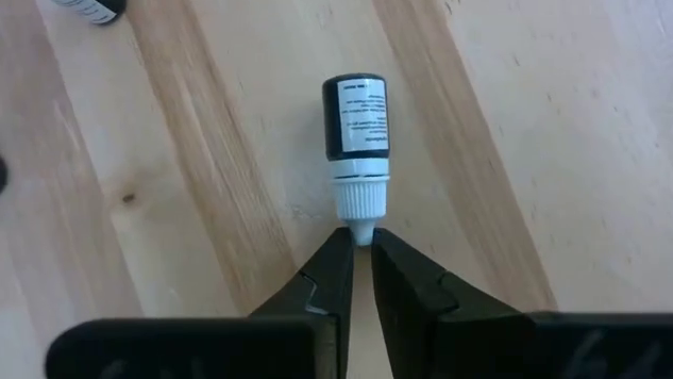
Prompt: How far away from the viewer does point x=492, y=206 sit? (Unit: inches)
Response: 4.3

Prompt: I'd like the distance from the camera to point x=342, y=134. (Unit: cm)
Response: 9.3

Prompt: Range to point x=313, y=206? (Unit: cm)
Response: 11.5

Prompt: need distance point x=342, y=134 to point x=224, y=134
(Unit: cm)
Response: 4.7

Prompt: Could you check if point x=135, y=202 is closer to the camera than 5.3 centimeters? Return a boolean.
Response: False

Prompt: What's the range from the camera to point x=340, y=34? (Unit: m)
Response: 0.113

